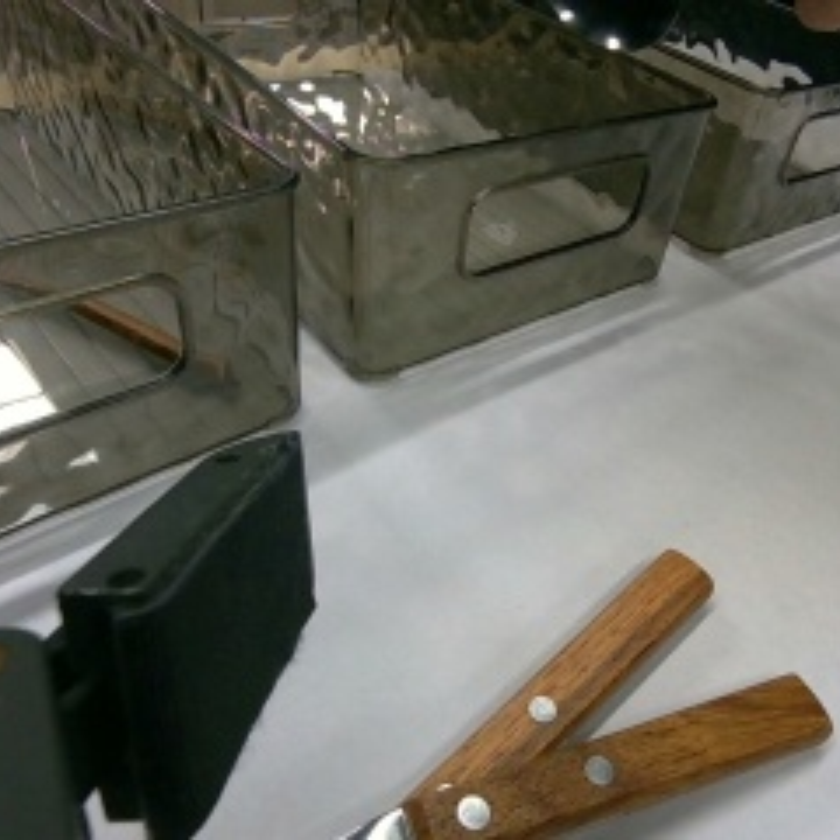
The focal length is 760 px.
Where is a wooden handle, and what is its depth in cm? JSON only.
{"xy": [663, 600], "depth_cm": 18.9}
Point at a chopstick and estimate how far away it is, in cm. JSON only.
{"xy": [134, 330], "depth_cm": 23.4}
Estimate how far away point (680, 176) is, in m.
0.291
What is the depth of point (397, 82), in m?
0.437
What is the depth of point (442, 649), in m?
0.181
